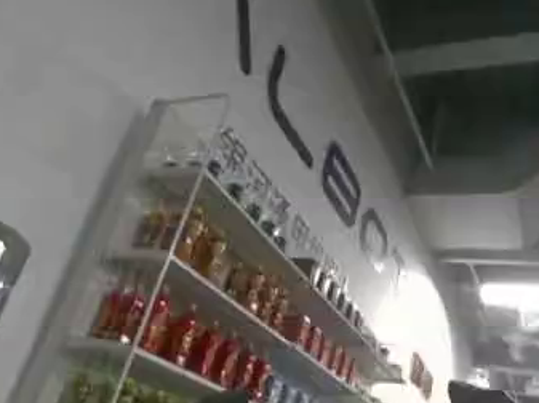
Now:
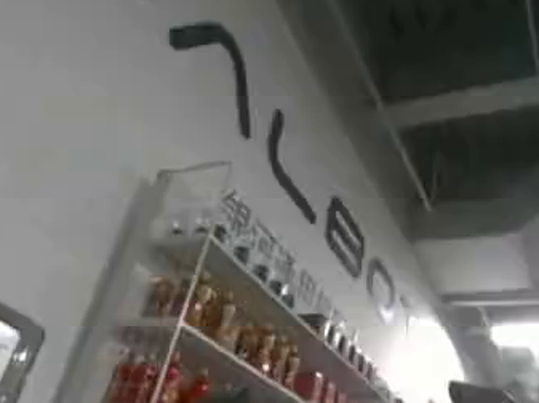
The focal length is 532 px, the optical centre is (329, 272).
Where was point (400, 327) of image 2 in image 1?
[390, 278]
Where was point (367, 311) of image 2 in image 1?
[358, 260]
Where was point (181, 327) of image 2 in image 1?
[170, 260]
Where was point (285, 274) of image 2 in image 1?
[278, 216]
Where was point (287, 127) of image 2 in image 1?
[288, 65]
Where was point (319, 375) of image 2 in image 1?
[306, 319]
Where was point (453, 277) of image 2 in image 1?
[446, 233]
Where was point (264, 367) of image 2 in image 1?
[252, 306]
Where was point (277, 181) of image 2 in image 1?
[275, 121]
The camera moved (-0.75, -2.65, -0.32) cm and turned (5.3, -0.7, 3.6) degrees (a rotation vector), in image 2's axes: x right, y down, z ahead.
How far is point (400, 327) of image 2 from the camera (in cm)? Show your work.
Match in image 1: (390, 278)
Lens distortion: small
With the camera's turn undone = (390, 278) rotated by (-5.3, 0.7, -3.6) degrees = (399, 323)
Disparity in y = 323 - 327 = -4 px, too small to triangulate
Depth by eye ~ 480.7 cm
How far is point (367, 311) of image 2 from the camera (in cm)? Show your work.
Match in image 1: (358, 260)
Lens distortion: small
With the camera's turn undone = (358, 260) rotated by (-5.3, 0.7, -3.6) degrees = (365, 307)
Disparity in y = 307 - 311 = -4 px, too small to triangulate
Depth by eye ~ 410.6 cm
